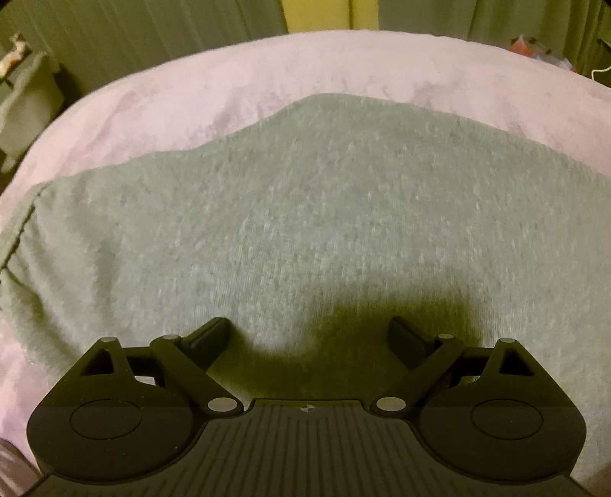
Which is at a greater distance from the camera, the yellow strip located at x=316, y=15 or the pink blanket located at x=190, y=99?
the yellow strip

